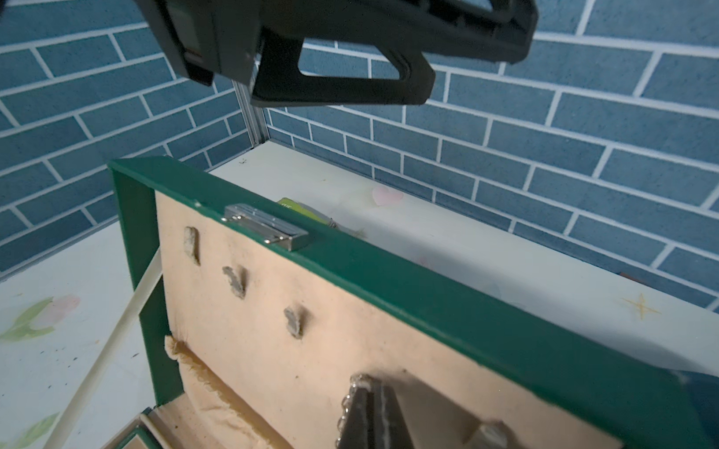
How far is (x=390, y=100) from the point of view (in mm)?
122

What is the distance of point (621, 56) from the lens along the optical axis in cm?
26.6

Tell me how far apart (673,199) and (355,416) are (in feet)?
1.281

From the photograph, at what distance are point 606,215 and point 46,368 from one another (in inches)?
24.49

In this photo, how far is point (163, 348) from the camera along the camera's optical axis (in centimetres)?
19.9

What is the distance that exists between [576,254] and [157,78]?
69.4 cm

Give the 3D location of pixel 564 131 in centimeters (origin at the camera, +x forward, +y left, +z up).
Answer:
(32.1, -22.6, 9.5)

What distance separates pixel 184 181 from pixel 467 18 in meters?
0.126

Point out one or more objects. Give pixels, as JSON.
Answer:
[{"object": "jewelry chain", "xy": [346, 405]}]

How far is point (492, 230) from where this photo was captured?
40.8cm

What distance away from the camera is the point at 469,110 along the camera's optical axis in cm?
37.5

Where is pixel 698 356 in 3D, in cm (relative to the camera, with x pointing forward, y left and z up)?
(26.9, -32.1, -11.7)

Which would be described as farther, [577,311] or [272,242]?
[577,311]

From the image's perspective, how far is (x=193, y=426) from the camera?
7.96 inches

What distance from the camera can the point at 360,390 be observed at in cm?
9.0

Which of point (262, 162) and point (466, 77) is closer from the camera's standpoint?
point (466, 77)

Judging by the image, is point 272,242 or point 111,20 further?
point 111,20

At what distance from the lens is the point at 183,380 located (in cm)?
20.7
